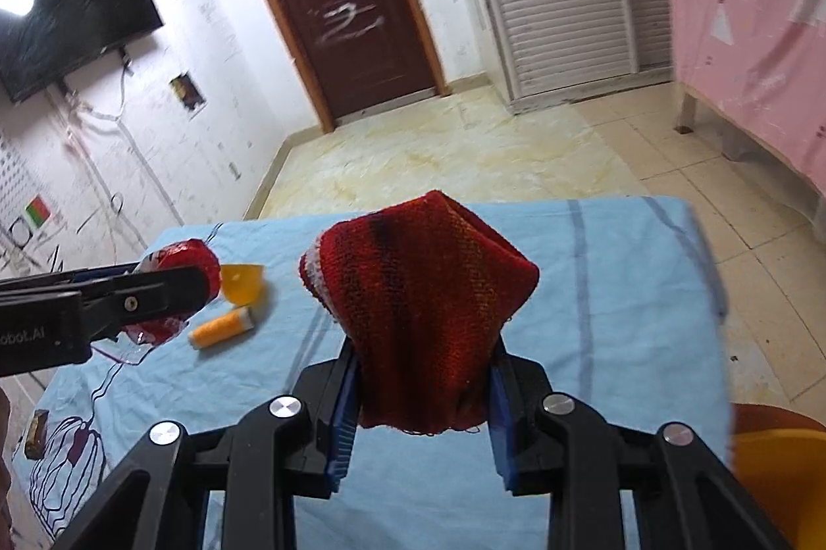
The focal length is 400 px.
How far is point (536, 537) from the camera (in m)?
0.126
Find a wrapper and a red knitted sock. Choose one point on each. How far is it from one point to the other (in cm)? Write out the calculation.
Wrapper: pixel (187, 260), depth ≈ 14.8 cm
Red knitted sock: pixel (424, 302), depth ≈ 9.9 cm
Gap in the image plane ≈ 9.8 cm
Depth gap = 14.8 - 9.9 = 4.9 cm
Distance = sqrt(gap in the image plane^2 + depth gap^2) = sqrt(9.8^2 + 4.9^2) = 11.0 cm
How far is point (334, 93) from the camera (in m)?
2.604
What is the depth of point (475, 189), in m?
1.683
